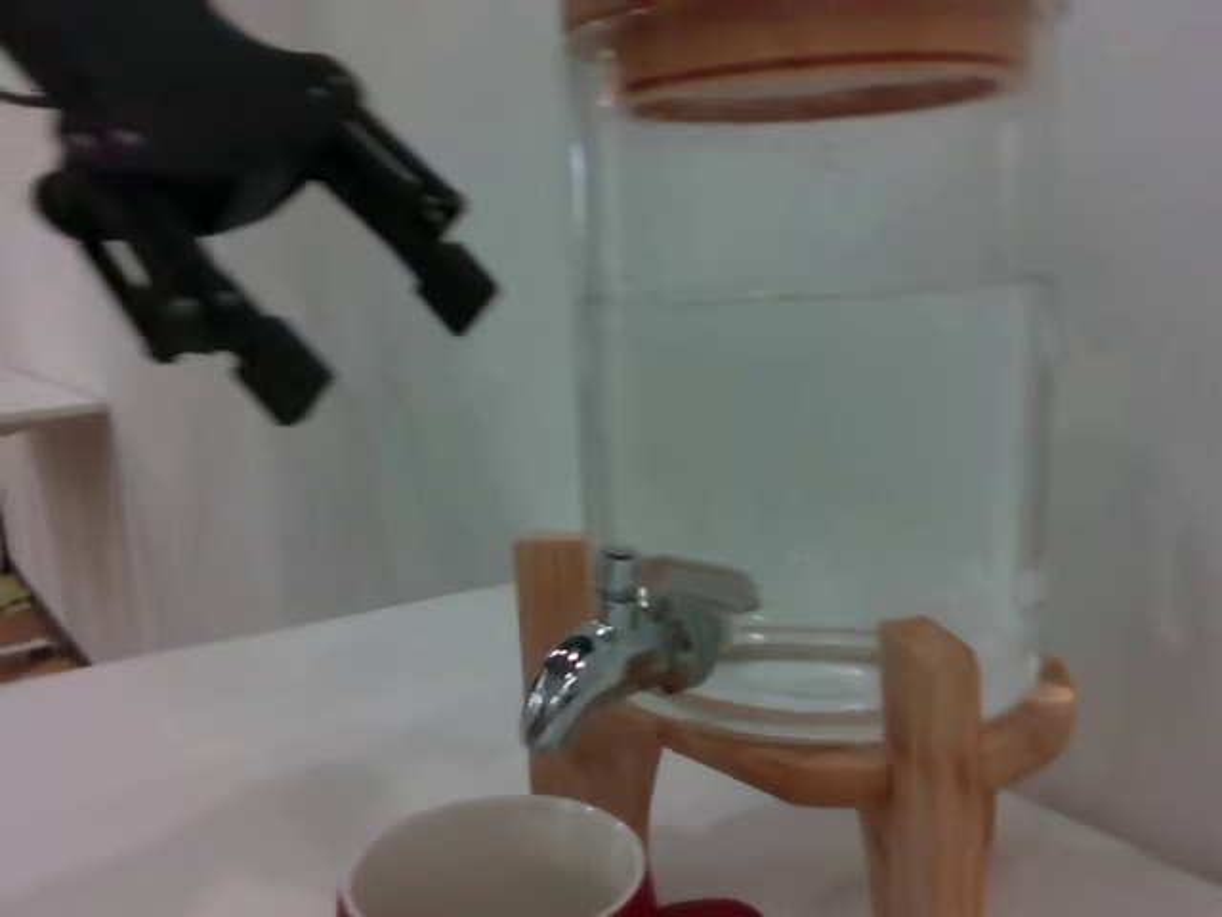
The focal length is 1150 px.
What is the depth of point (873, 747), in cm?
34.5
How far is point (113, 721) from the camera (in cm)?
67.3
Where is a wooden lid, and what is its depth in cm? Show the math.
Position in the image: (810, 46)
Opposite edges: (611, 62), (1026, 62)
Apparent size = 1026 - 611 = 415 px
Physical size ≈ 11.8 cm
Depth = focal length * physical size / apparent size = 1150 * 11.8 / 415 = 32.7 cm
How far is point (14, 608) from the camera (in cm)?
245.1
